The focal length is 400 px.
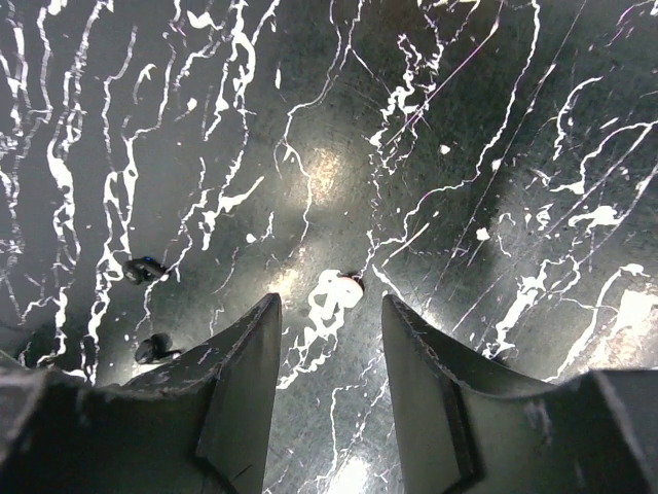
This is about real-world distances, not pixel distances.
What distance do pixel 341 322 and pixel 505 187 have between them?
0.119 m

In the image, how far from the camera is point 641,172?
186mm

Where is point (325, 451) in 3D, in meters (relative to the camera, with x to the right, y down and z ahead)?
(-0.005, 0.132, 0.264)

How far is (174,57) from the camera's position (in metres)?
0.246

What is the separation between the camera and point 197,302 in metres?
0.273

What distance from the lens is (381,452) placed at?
0.252 metres

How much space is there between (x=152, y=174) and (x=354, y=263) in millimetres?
147

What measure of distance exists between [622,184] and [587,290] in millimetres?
54

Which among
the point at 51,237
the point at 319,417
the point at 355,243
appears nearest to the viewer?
the point at 355,243

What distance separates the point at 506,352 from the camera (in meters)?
0.219

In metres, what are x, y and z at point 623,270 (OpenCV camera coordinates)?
(0.142, 0.009, 0.195)

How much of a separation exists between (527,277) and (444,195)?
0.061m

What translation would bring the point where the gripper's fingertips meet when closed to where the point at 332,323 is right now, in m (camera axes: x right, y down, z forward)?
(0.001, 0.025, 0.097)

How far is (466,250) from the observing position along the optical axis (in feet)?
0.708

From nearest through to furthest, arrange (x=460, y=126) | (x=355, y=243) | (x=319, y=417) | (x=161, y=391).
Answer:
1. (x=161, y=391)
2. (x=460, y=126)
3. (x=355, y=243)
4. (x=319, y=417)

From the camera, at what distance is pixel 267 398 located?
0.124 meters

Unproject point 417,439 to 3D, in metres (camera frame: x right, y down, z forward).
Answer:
(0.018, 0.041, 0.087)

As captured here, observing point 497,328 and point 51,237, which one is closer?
point 497,328

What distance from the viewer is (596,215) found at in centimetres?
19.5

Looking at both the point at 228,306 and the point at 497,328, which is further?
the point at 228,306

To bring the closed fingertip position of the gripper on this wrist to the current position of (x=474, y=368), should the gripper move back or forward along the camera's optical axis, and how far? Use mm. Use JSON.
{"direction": "back", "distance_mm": 70}

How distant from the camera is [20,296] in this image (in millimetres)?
325

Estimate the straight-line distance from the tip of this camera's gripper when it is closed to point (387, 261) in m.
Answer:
0.088

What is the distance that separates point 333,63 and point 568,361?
0.203 meters

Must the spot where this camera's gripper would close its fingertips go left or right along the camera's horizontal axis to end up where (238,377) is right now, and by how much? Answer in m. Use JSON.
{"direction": "left", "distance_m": 0.019}

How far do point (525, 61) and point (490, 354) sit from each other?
0.497 feet

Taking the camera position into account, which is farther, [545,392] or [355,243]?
[355,243]
